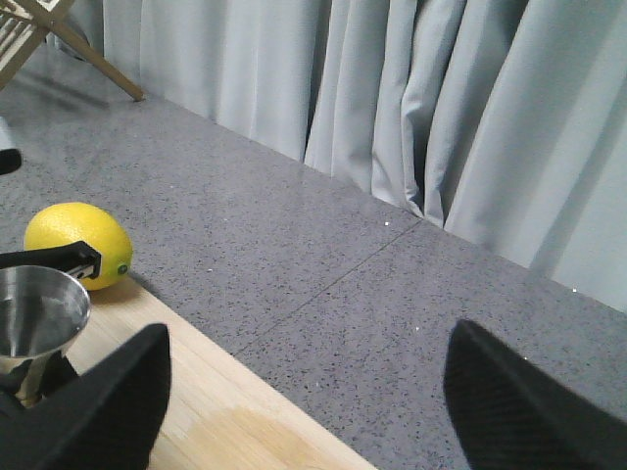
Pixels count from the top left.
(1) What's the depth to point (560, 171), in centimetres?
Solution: 51.8cm
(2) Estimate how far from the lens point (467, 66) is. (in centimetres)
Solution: 49.9cm
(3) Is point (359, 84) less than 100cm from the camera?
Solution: Yes
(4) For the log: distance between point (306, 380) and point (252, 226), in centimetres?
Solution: 21.9cm
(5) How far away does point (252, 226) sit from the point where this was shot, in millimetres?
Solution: 538mm
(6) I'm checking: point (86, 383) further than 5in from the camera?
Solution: No
